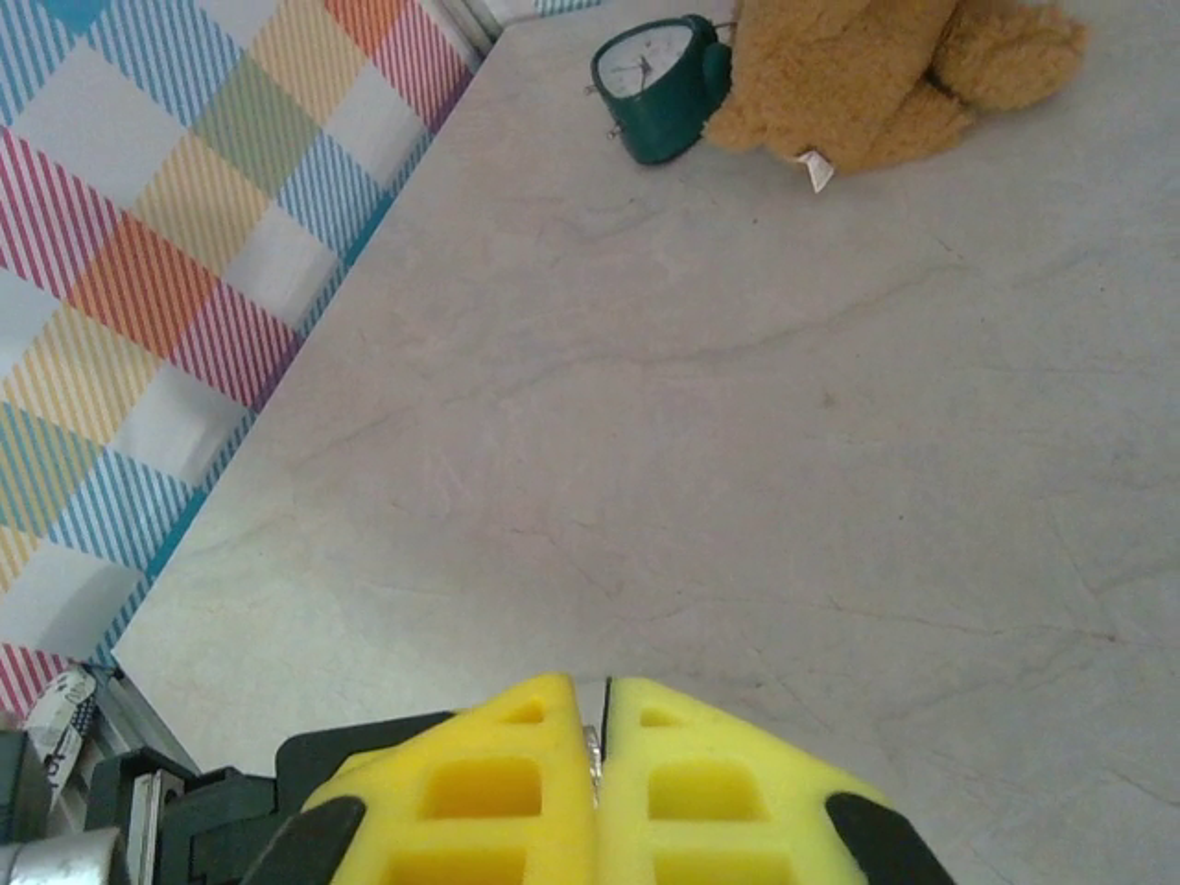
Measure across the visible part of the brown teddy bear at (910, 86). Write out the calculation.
Physical size ≈ 15.9 cm
Opposite edges: (732, 86), (1062, 86)
Apparent size = 1062 − 732 = 330 px
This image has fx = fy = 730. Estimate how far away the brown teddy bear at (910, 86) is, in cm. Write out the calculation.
Distance = focal length × physical size / apparent size = 730 × 15.9 / 330 = 35.2 cm
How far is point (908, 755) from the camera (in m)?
0.274
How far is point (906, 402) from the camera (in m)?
0.337
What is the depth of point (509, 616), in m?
0.401
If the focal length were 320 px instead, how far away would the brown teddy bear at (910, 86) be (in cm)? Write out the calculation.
Distance = focal length × physical size / apparent size = 320 × 15.9 / 330 = 15.4 cm
